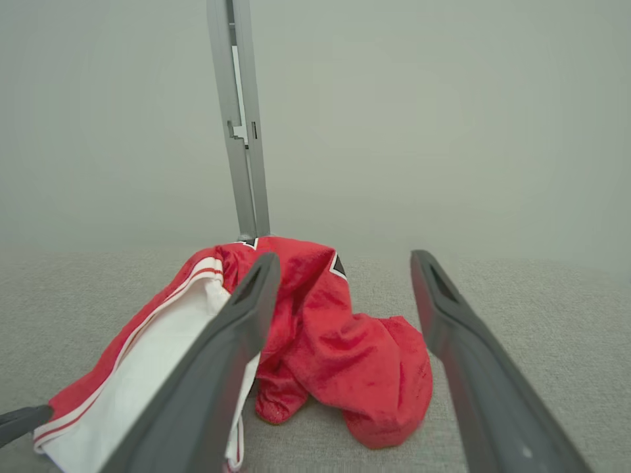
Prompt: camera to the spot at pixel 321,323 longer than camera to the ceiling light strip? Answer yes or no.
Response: I can't answer that: there isn't a ceiling light strip in the photo.

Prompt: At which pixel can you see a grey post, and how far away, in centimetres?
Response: 234,118, 68 centimeters

